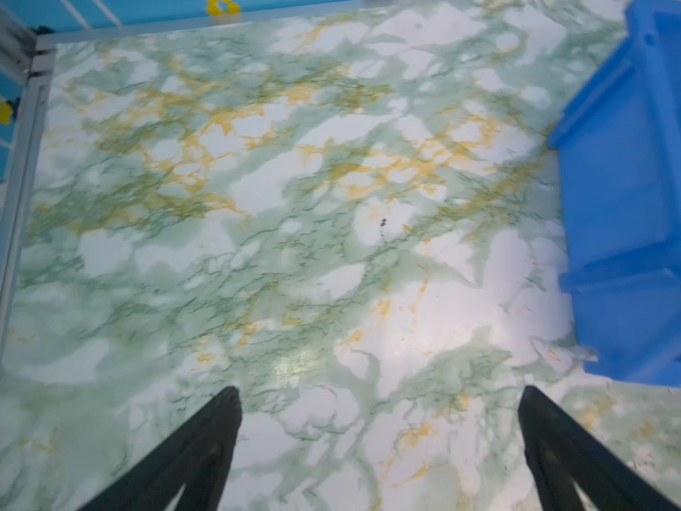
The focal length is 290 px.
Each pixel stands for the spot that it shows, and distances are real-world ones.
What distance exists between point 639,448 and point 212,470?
302 mm

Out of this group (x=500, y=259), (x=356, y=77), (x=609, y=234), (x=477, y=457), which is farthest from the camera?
(x=356, y=77)

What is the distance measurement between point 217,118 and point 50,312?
0.697ft

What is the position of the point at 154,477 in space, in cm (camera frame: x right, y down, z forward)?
(-3.9, 4.5, 7.0)

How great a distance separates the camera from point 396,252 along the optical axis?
256 mm

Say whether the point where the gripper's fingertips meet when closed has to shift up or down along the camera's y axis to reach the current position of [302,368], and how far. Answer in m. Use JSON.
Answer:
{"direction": "down", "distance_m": 0.039}

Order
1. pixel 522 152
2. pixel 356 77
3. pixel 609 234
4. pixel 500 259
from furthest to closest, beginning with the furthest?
pixel 356 77
pixel 522 152
pixel 500 259
pixel 609 234

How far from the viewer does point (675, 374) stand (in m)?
0.164

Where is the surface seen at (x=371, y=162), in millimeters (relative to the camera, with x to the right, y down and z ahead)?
(32, -87, 277)

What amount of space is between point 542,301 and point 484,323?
5.6 centimetres

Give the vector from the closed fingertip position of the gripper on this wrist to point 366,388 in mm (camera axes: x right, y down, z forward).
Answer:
(12, 53, 138)

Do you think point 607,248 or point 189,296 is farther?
point 189,296

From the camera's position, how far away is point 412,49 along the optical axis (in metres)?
0.301

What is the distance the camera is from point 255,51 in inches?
12.43

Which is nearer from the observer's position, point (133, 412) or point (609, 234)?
point (609, 234)

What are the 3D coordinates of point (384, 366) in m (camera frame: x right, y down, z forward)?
(0.037, 0.084, 0.236)

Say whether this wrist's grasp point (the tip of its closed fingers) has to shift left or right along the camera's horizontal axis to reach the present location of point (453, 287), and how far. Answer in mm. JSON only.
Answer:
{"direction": "right", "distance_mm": 90}

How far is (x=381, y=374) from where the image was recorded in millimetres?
235

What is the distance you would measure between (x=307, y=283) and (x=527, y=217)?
0.693 ft

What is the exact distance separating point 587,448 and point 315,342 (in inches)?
7.90

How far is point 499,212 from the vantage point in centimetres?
25.4

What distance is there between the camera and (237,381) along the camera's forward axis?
0.247 meters

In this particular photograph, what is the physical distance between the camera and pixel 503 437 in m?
0.216

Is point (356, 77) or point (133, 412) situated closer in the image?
point (133, 412)

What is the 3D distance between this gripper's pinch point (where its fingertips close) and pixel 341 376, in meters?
0.150

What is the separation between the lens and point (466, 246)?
0.821ft

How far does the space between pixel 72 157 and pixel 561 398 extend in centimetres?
48.4
